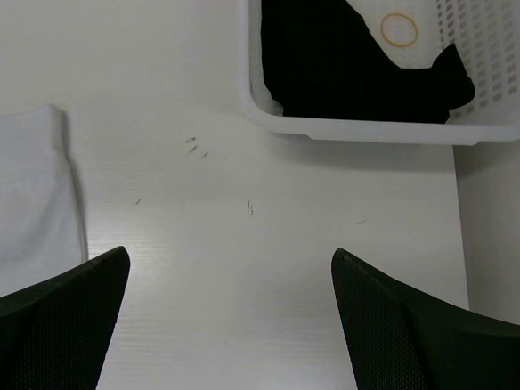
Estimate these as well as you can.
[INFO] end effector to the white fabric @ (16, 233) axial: 12.6 centimetres
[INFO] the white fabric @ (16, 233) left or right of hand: left
